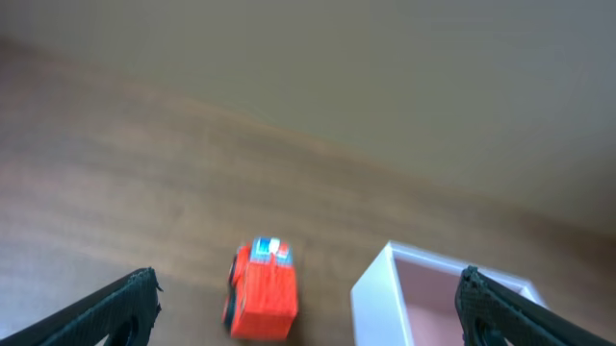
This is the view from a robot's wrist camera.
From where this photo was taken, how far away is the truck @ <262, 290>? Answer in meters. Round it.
~0.27 m
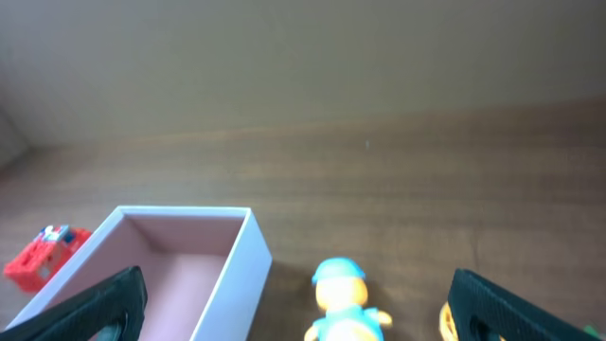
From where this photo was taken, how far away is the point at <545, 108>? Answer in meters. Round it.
~0.52 m
